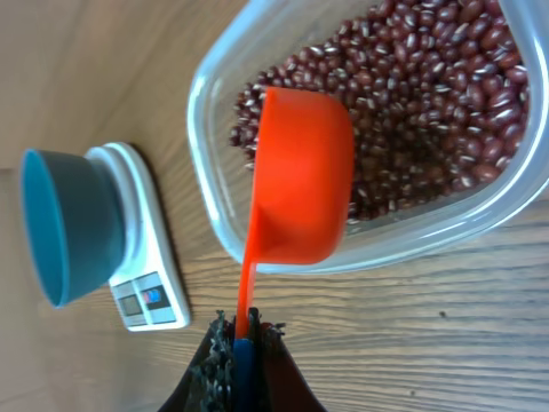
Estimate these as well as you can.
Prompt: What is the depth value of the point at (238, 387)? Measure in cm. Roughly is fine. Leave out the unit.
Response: 7

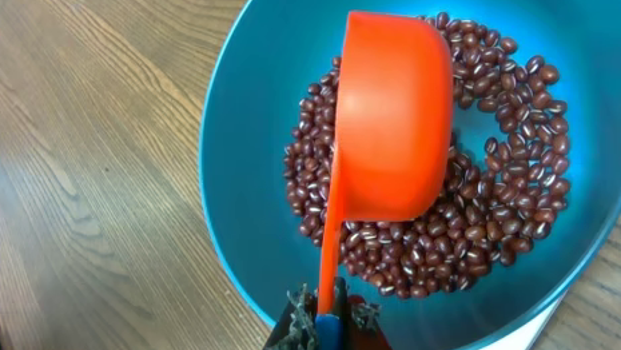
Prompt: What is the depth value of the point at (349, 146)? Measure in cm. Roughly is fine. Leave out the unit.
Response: 11

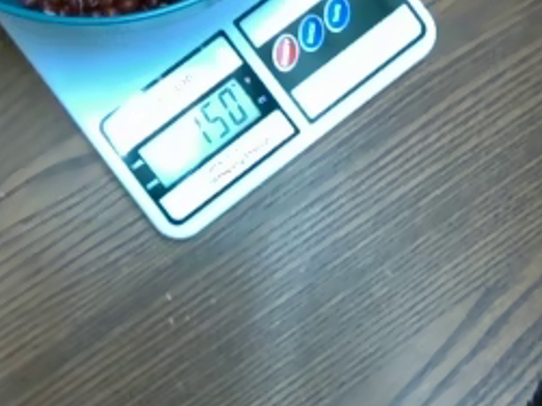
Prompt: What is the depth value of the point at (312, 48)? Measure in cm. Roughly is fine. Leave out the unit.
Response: 30

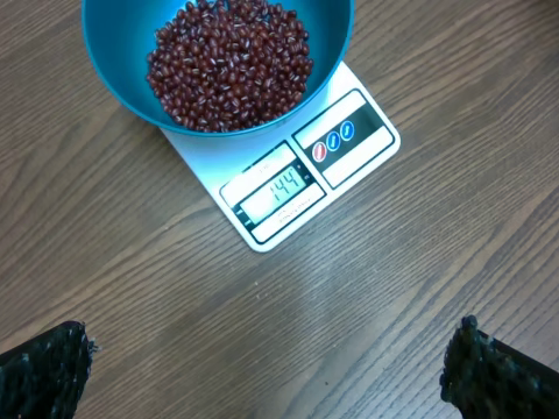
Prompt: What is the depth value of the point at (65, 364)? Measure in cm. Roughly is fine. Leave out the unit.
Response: 8

